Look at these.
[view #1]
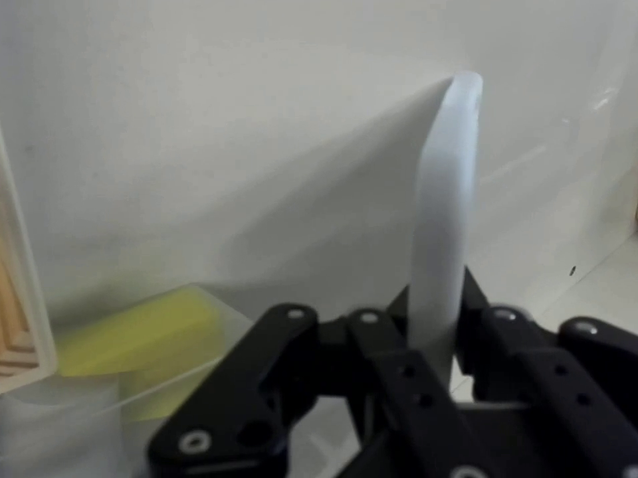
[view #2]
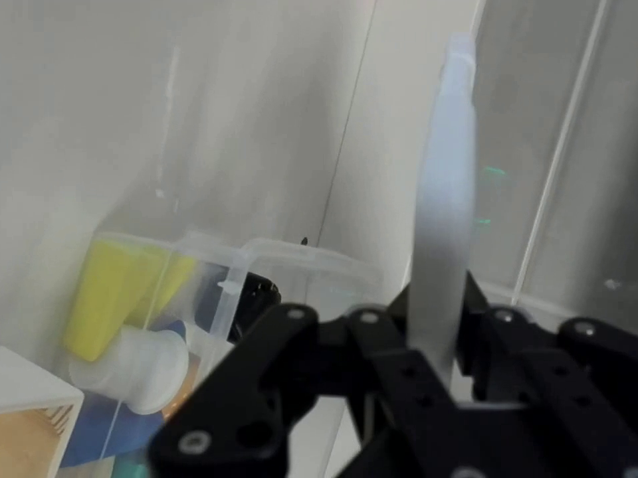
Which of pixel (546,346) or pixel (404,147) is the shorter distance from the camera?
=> pixel (546,346)
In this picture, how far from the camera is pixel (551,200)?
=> 17 inches
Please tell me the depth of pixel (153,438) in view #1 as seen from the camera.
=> 3 inches
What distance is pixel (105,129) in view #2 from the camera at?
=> 10 inches
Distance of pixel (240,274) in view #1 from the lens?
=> 10 inches
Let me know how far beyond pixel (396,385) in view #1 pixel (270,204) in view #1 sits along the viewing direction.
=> 6 inches
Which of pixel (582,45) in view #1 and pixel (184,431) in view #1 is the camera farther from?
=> pixel (582,45) in view #1
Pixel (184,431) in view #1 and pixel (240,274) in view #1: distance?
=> 6 inches
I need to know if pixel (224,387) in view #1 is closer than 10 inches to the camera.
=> yes
